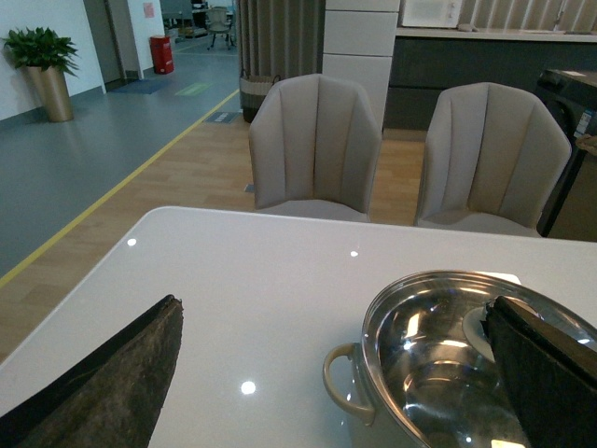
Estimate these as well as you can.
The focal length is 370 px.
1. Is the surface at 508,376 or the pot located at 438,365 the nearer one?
the surface at 508,376
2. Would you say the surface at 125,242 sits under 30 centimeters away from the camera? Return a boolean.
false
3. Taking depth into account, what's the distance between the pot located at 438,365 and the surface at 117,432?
43.9 centimeters
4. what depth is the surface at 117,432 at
7.1 centimeters
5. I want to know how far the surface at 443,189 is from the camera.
143.3 centimeters
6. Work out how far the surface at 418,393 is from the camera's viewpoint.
42.4 centimeters
